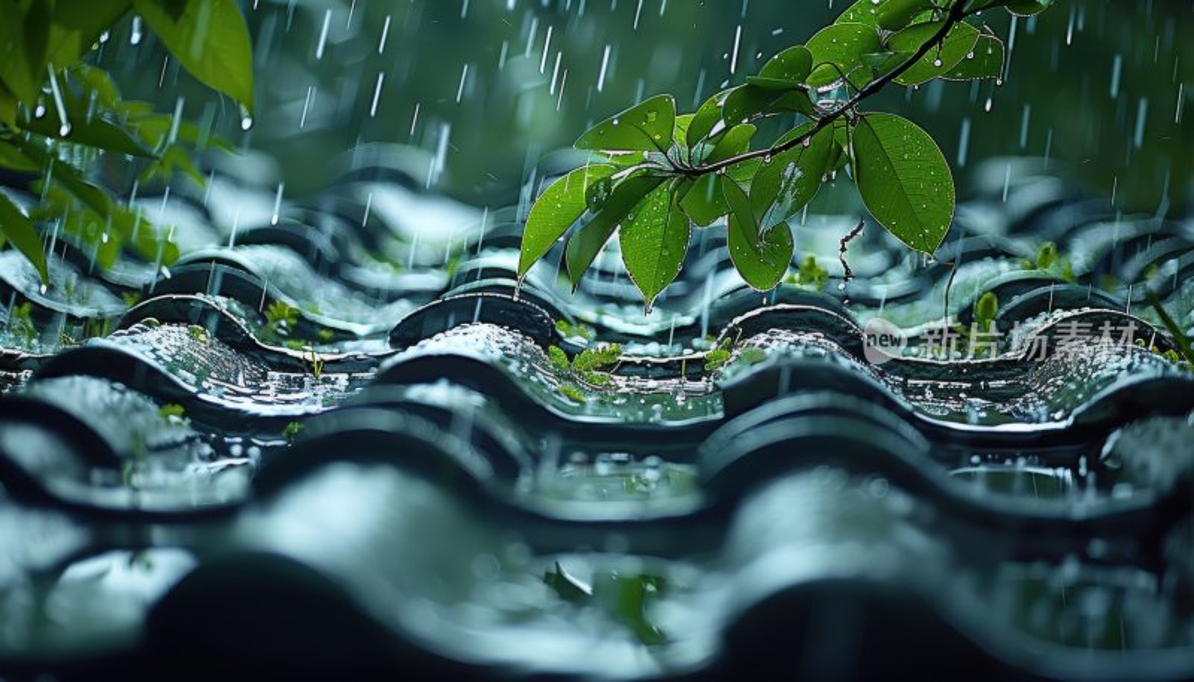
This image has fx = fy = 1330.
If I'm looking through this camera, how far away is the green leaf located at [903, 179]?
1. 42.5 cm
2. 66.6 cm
2
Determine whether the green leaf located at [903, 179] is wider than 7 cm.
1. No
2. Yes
1
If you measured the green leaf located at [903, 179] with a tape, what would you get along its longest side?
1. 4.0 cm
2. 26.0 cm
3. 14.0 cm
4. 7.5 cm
4
